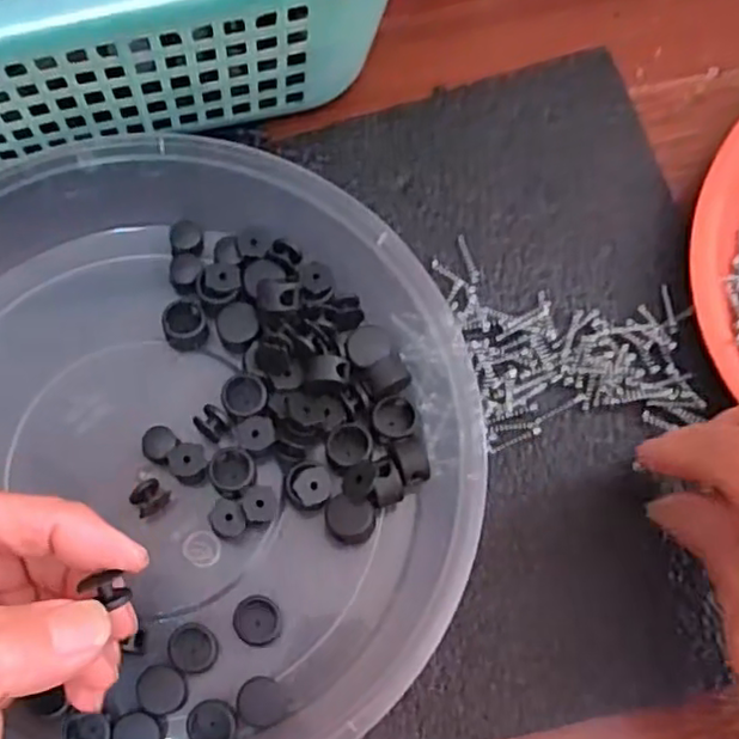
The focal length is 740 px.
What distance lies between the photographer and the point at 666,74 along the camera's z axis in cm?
36.7

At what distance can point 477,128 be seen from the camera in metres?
0.34

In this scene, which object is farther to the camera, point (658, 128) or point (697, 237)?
point (658, 128)

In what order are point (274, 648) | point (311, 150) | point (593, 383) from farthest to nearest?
point (311, 150)
point (593, 383)
point (274, 648)

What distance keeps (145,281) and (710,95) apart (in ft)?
0.79

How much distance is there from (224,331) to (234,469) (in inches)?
2.13

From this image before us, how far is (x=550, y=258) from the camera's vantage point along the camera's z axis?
12.51 inches

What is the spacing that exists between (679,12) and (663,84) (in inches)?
1.56

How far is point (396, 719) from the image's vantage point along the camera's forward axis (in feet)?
0.81

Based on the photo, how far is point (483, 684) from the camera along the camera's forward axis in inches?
9.96

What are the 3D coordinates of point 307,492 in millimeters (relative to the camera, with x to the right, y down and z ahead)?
(-23, 45, 262)

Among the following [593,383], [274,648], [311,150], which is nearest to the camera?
[274,648]

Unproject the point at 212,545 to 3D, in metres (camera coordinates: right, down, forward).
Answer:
(-0.058, 0.066, 0.262)

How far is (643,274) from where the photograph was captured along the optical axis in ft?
1.04

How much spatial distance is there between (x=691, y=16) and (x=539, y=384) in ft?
0.62

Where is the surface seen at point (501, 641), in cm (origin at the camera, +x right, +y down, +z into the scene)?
(4.6, 9.7, 26.0)

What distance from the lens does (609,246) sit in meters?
0.32

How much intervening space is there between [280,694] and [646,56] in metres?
0.30

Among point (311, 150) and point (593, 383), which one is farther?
point (311, 150)

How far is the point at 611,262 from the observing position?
318mm

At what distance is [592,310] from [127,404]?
0.588ft

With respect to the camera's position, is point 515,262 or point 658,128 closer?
point 515,262

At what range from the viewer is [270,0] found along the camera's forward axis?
0.27 meters
